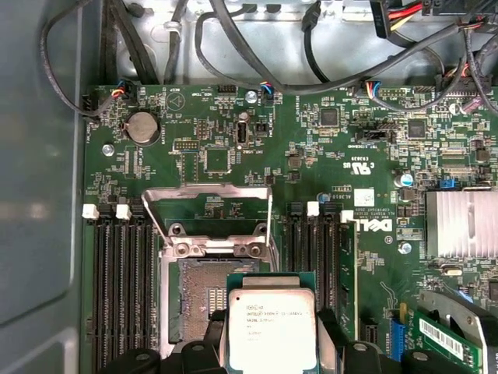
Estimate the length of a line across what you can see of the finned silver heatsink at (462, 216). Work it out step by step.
Real size ≈ 4.1 cm
Edges: (462, 191), (462, 256)
Size in the image = 256 - 191 = 65 px
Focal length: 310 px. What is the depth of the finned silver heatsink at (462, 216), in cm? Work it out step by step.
Distance from the camera = focal length * real size / size in the image = 310 * 4.1 / 65 = 19.6 cm
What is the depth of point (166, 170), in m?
0.203
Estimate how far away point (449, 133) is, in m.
0.203
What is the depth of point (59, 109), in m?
0.181
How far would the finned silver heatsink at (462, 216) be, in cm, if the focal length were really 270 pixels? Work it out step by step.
Distance from the camera = focal length * real size / size in the image = 270 * 4.1 / 65 = 17.0 cm
